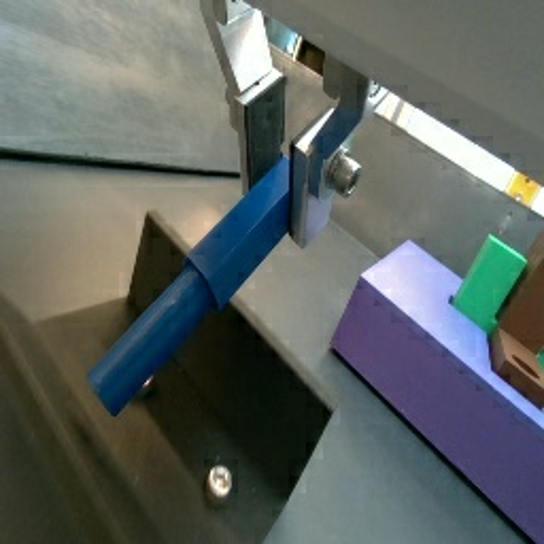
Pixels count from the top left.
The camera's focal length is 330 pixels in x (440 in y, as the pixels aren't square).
Question: quick q: the fixture seen at (256,417) farther from cam than the slim blue cylindrical peg seen at (196,300)?
Answer: yes

Question: Which one is less deep in the scene, the spot at (43,60) or the spot at (83,438)?
Answer: the spot at (83,438)

Question: I want to know how far the spot at (128,302) is from the camera. [inches] Roughly is fine.
Answer: 7 in

